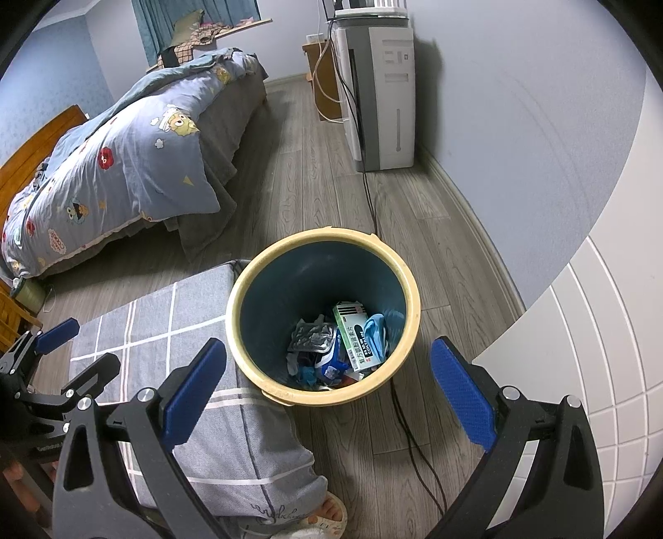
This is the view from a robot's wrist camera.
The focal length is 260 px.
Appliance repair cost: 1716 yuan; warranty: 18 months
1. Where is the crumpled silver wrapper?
It is inside the round bin, next to a green and white box.
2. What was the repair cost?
1716 yuan
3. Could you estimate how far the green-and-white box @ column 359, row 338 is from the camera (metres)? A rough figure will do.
0.45 meters
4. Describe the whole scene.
A bedroom with a grey wood-look floor has a bed with a cartoon-print cover on the left and a tall white appliance against the wall. In the foreground, a round bin with a yellowish rim stands beside grey checked fabric, and a person's slippered foot is partly visible. Black gripper arms with blue pads reach in from both sides.
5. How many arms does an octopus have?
An octopus has eight arms.
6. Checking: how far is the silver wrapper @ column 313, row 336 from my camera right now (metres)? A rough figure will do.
0.48 meters
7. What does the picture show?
A robot or gripper camera's view of a bedroom, with black and blue gripper jaws around an open bin holding some rubbish.
